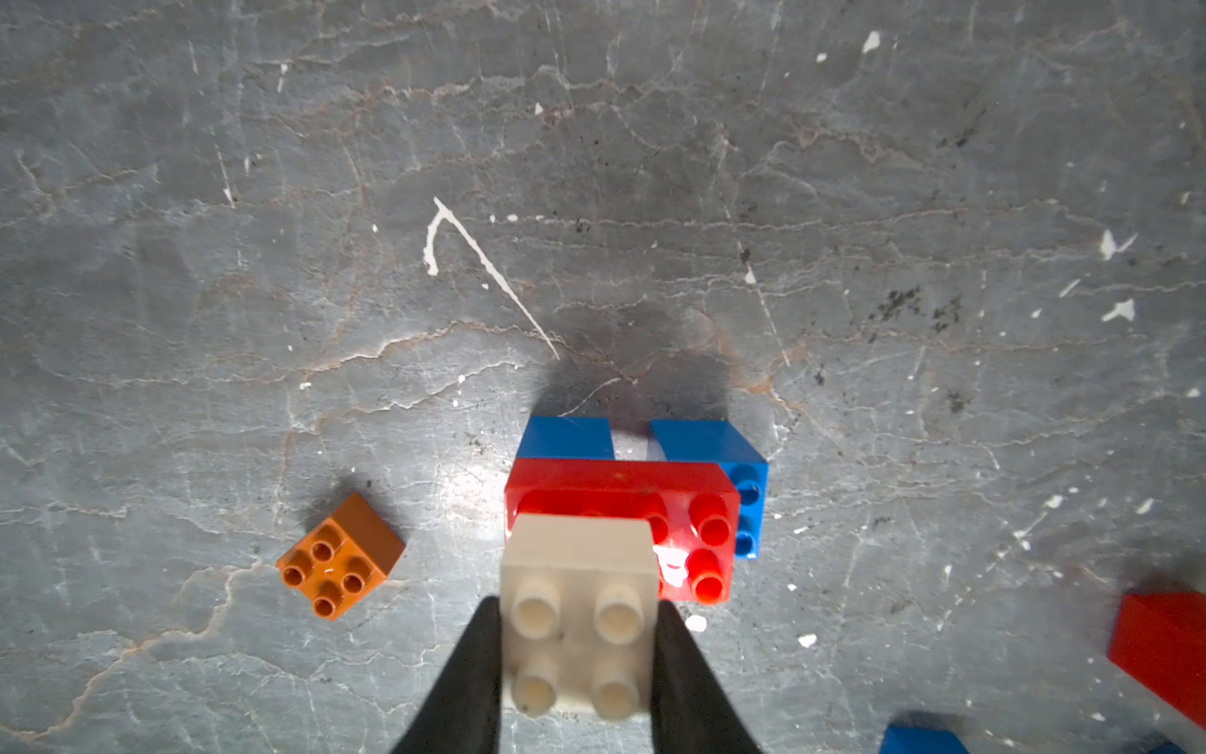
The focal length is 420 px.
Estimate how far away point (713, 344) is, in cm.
15.9
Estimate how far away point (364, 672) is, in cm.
19.1
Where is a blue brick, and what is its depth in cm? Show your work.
Location: (554, 438)
Opposite edges: (522, 437), (611, 439)
Size in pixels = sqrt((611 - 522)^2 + (439 - 437)^2) = 89 px
Physical size: about 3.1 cm
Depth = focal length * physical size / size in pixels = 420 * 3.1 / 89 = 14.6 cm
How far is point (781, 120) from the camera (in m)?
0.142
